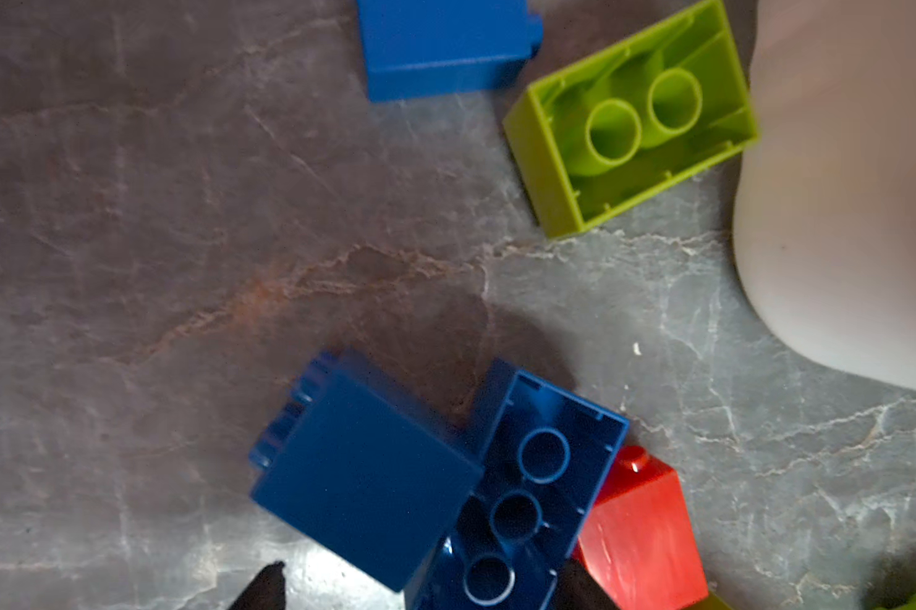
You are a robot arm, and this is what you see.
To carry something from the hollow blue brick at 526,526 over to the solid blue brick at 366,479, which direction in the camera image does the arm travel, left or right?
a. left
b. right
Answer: a.
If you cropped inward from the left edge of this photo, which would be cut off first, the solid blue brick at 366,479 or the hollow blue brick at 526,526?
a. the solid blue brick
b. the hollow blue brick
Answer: a.
